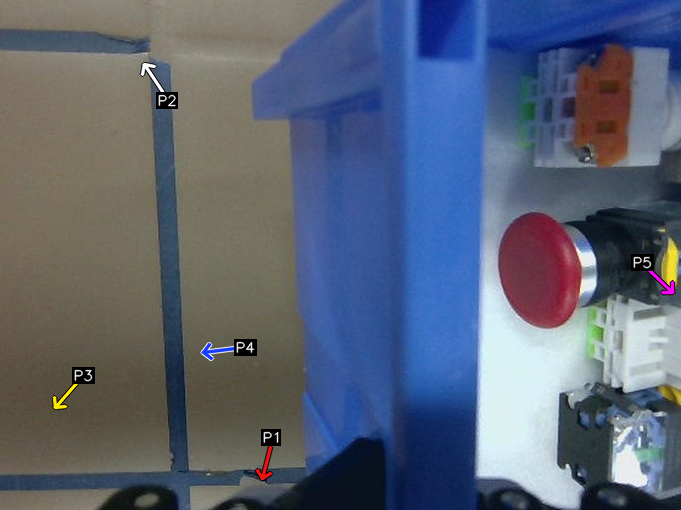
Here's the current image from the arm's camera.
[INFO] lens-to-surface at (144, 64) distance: 0.284 m
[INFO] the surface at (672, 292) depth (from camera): 0.221 m
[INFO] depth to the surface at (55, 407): 0.314 m
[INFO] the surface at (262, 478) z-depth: 0.331 m
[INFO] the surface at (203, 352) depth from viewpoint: 0.314 m
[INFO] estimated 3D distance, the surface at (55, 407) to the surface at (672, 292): 0.312 m
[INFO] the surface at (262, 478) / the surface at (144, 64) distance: 0.238 m
